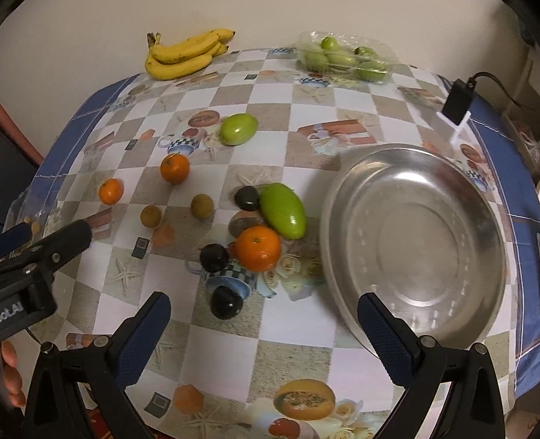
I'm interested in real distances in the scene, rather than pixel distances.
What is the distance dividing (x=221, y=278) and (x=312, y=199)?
122 millimetres

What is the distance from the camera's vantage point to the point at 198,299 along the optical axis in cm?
19.6

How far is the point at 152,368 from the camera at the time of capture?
6.44 inches

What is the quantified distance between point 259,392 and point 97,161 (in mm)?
439

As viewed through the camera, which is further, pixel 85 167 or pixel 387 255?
pixel 85 167

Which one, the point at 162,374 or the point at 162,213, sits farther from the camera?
the point at 162,213

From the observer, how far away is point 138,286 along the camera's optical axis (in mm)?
205

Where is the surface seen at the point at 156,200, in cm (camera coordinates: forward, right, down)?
(25.3, -14.2, -2.5)

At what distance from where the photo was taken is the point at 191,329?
0.601ft

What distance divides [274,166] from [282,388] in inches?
9.07

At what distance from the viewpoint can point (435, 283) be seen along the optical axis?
0.581 ft

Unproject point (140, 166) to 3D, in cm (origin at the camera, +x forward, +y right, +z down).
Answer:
(28.4, -19.2, -8.1)

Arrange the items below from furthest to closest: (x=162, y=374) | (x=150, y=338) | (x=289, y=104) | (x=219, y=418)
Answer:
1. (x=289, y=104)
2. (x=162, y=374)
3. (x=219, y=418)
4. (x=150, y=338)

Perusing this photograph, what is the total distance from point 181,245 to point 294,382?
0.18 metres

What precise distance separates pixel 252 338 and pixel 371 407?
0.431 ft

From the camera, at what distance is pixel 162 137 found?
11.95 inches

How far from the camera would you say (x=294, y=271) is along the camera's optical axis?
0.20 m

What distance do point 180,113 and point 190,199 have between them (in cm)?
18.5

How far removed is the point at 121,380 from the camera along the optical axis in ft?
0.16

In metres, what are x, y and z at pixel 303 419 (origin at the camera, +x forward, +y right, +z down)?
(0.130, 0.030, 0.169)

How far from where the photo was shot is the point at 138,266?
21.5cm

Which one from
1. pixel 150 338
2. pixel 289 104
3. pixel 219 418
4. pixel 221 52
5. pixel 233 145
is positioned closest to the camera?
pixel 150 338
